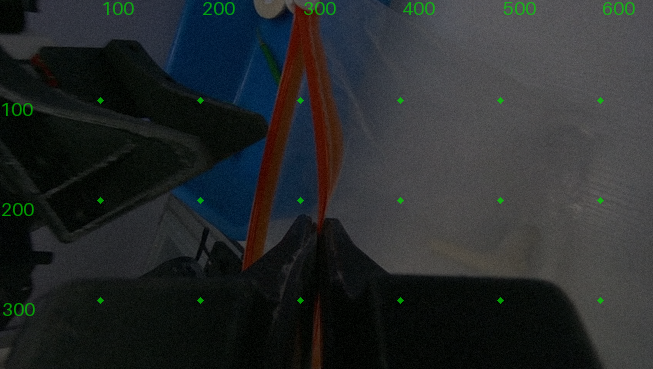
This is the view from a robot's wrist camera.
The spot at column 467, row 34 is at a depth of 14 in.
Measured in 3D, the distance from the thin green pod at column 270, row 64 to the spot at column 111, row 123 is 16 in.
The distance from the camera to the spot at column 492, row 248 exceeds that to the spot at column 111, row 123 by 7 in.
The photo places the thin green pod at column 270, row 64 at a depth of 21 in.
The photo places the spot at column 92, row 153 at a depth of 6 in.
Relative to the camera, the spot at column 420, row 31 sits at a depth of 16 in.
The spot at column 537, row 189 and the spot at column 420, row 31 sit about 9 in from each other.
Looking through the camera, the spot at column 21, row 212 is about 7 in away.
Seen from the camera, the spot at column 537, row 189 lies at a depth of 12 in.
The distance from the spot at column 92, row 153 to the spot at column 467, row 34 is 15 in.
